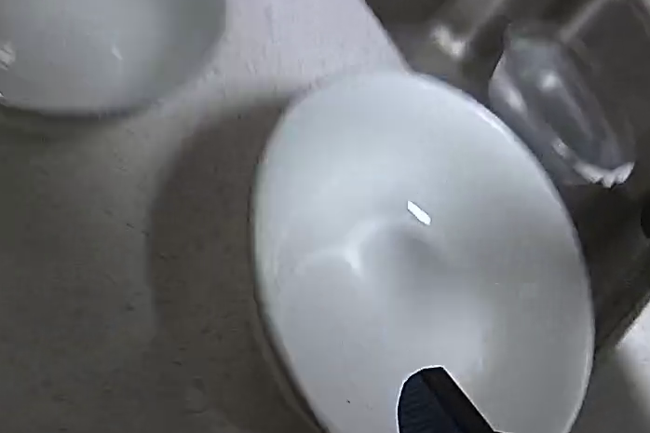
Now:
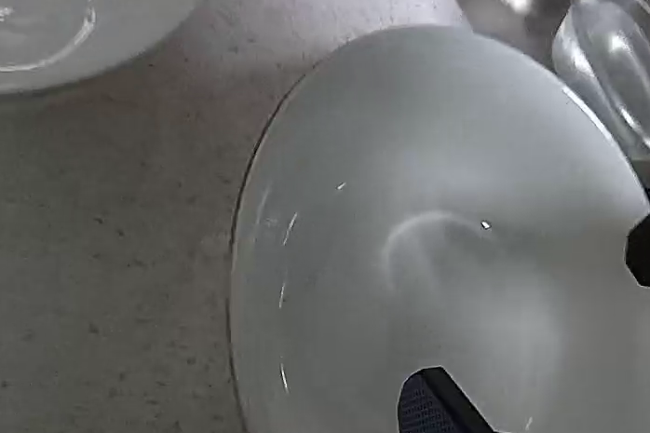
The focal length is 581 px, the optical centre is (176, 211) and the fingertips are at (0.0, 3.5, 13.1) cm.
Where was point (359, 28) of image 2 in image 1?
[320, 76]
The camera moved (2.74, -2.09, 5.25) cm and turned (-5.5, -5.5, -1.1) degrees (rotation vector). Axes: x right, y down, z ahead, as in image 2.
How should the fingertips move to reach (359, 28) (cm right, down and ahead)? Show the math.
Match in image 1: (320, 76)
Lens distortion: too large to triangulate
Estimated depth: about 22.6 cm
Right of the camera: about 7.7 cm
Down from the camera: about -7.7 cm
Offset = (right, down, depth) - fingertips = (7.7, -7.7, 22.6) - (0.0, 3.5, 13.1) = (7.7, -11.2, 9.5) cm
Would closing now pinch that exact spot? no
